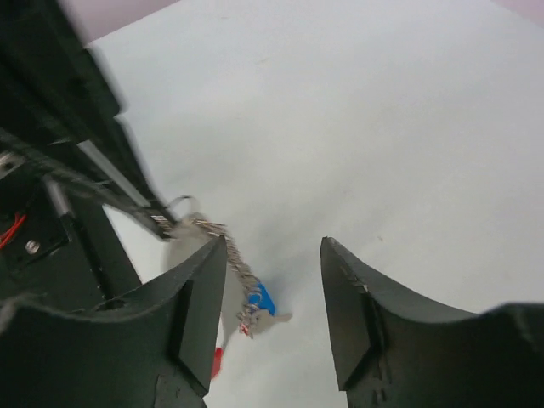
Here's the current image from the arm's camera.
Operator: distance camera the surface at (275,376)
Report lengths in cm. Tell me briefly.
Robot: The surface at (275,376) is at a depth of 32.6cm.
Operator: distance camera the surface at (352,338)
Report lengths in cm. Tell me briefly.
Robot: The surface at (352,338) is at a depth of 8.8cm.
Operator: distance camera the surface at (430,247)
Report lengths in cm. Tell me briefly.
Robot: The surface at (430,247) is at a depth of 37.4cm.
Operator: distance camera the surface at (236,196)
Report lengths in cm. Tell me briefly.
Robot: The surface at (236,196) is at a depth of 42.3cm.
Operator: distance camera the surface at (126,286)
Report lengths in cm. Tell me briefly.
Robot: The surface at (126,286) is at a depth of 38.2cm.
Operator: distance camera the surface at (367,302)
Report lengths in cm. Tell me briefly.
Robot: The surface at (367,302) is at a depth of 7.9cm.
